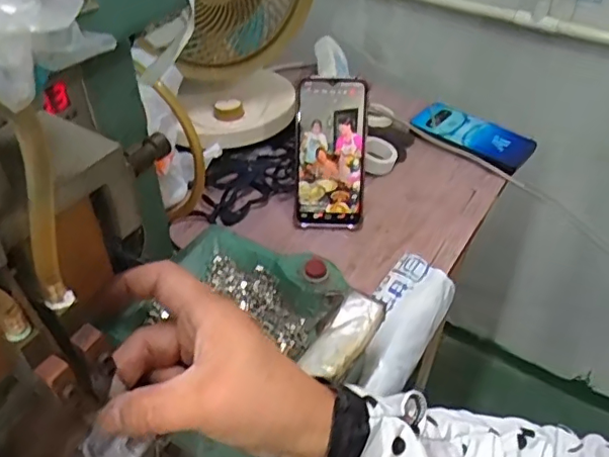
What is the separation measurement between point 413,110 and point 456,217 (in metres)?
0.324

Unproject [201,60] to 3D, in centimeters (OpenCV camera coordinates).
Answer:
(-12.6, -20.7, 70.5)

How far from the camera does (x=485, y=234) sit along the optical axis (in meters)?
1.114

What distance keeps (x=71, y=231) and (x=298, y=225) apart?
43.9 cm

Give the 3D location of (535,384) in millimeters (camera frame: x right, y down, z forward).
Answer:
(567, 383, 1404)

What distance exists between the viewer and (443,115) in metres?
0.806

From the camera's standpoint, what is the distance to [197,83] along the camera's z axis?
2.377 feet

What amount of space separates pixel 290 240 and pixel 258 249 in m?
0.119

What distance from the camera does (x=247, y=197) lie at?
2.334ft

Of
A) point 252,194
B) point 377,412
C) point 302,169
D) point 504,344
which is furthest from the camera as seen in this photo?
point 504,344

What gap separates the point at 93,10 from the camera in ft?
0.967

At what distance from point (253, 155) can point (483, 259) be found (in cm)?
63.5

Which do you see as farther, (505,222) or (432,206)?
(505,222)

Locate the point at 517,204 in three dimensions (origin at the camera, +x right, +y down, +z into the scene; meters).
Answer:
(0.368, -0.041, 0.991)

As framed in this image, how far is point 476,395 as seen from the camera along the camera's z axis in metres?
1.470

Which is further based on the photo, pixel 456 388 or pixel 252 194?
pixel 456 388

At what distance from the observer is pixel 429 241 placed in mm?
677

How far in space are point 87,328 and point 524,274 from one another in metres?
1.129

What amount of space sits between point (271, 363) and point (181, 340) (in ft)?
0.160

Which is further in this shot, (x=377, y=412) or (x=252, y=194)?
(x=252, y=194)

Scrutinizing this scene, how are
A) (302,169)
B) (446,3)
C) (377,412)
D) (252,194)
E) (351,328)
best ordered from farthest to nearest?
(446,3)
(252,194)
(302,169)
(351,328)
(377,412)

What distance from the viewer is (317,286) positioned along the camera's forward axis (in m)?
0.502

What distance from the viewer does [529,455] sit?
0.326 meters
